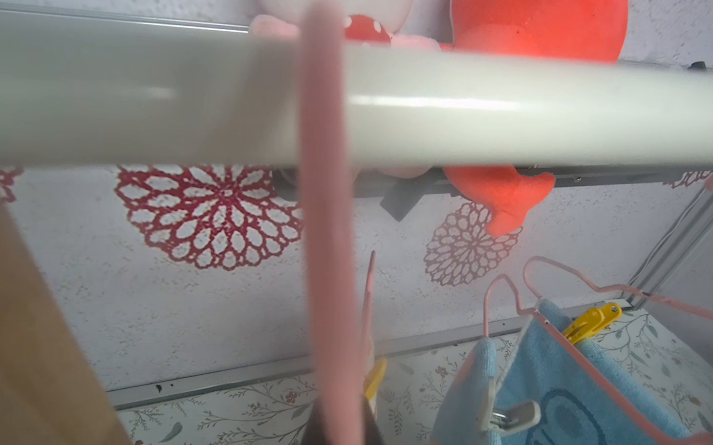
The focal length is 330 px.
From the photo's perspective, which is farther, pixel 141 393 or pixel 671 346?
pixel 671 346

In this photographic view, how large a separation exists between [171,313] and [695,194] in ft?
2.857

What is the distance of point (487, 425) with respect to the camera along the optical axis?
0.714ft

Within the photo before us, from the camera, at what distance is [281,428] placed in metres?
0.421

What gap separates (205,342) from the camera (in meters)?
0.440

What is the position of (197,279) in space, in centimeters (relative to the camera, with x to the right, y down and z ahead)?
(-18.8, 6.3, 38.0)

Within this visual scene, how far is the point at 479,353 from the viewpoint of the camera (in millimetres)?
264

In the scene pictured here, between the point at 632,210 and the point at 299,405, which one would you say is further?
the point at 632,210

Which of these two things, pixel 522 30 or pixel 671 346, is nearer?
pixel 522 30

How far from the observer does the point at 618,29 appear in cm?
22.9

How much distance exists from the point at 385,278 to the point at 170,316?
0.942 ft

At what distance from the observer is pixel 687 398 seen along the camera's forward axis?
0.518m

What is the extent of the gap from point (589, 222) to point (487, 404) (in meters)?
0.463

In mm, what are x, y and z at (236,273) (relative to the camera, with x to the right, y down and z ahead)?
(-146, 58, 395)

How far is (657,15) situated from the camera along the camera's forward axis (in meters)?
0.377

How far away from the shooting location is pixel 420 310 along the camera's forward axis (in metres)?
0.555

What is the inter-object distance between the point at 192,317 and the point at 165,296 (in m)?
0.046
